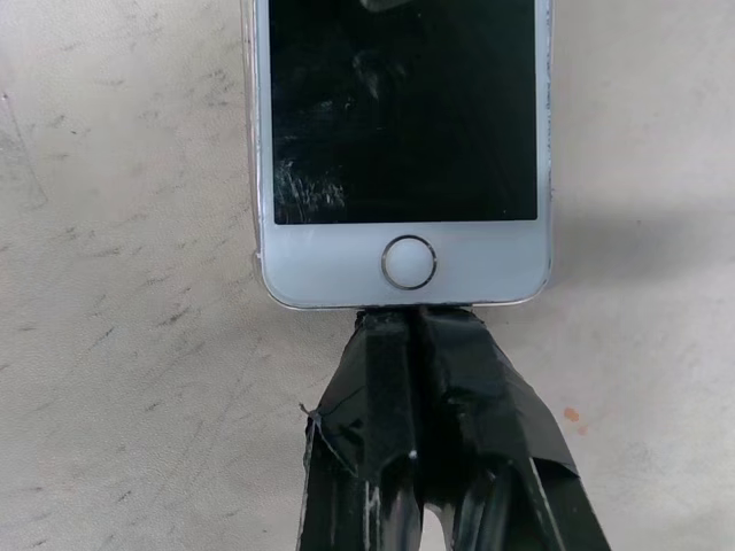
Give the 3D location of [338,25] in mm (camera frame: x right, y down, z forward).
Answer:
(-4, -43, 77)

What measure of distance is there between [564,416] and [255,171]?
3.60 inches

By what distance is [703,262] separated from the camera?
0.352 ft

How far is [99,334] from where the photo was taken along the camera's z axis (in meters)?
0.10

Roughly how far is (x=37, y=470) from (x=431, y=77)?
0.393 feet

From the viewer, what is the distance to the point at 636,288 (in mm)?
107

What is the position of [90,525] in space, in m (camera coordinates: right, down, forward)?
(-0.064, 0.059, 0.105)

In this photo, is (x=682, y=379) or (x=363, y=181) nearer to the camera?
(x=363, y=181)

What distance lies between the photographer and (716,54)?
0.10 meters

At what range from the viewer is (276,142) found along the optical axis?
0.261ft

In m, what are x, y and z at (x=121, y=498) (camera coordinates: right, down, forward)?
(-0.056, 0.052, 0.105)

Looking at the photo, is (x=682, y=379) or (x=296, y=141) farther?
(x=682, y=379)

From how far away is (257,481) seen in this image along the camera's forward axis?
0.11 meters

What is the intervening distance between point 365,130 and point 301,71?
0.01 meters

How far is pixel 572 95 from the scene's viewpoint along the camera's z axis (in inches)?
3.96

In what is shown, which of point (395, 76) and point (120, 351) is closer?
point (395, 76)

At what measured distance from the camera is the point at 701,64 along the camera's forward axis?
0.332 ft

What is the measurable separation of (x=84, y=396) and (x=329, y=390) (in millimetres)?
63

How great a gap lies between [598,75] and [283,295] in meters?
0.09

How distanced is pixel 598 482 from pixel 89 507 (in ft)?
0.41

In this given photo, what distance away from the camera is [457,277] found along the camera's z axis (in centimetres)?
8.3
